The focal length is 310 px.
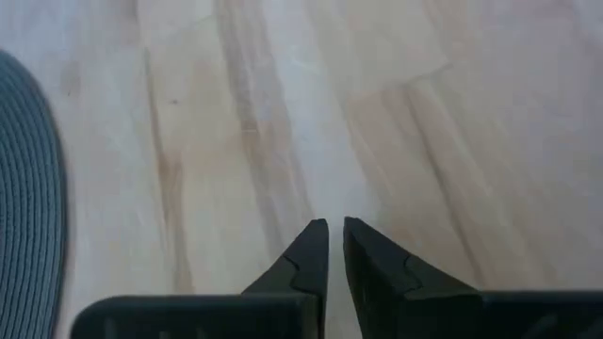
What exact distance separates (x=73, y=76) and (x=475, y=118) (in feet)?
0.73

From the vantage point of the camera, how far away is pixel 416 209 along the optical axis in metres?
0.11

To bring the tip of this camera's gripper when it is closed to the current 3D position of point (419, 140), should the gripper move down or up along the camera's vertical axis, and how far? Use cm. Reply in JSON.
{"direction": "up", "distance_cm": 3.1}

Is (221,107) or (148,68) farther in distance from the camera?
(148,68)

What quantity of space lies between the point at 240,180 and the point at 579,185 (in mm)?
125

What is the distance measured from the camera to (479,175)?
0.11m

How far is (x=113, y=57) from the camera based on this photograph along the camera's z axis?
0.18 metres

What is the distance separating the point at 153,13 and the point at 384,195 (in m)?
0.17

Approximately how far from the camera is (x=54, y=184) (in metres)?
0.17

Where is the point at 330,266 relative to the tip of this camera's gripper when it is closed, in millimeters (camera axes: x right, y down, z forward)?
(0, 17, 7)

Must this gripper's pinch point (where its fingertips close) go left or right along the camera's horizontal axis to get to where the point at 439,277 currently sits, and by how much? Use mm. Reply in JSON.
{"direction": "right", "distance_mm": 18}

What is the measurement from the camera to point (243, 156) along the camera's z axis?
138 millimetres

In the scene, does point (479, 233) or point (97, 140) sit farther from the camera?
point (97, 140)

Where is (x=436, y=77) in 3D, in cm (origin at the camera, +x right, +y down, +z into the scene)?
(5.3, -3.8, 12.1)

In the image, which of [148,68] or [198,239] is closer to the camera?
[198,239]

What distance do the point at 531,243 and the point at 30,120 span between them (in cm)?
26.6

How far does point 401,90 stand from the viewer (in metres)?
0.12

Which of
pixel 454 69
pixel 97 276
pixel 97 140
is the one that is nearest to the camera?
pixel 454 69

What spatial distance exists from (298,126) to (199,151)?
0.05m

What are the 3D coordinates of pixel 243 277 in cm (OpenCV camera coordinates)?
(-2.5, 4.3, 12.5)

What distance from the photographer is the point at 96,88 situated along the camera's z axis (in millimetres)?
178

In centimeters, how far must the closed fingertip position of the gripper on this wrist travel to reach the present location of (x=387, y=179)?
2.9

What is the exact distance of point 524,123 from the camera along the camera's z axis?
0.355 ft

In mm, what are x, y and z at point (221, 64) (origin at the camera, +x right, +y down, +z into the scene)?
(-42, -55, 154)

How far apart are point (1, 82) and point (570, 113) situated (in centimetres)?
31.6

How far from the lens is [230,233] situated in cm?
13.2

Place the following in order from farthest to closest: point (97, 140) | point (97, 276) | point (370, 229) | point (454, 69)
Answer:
point (97, 140)
point (97, 276)
point (454, 69)
point (370, 229)
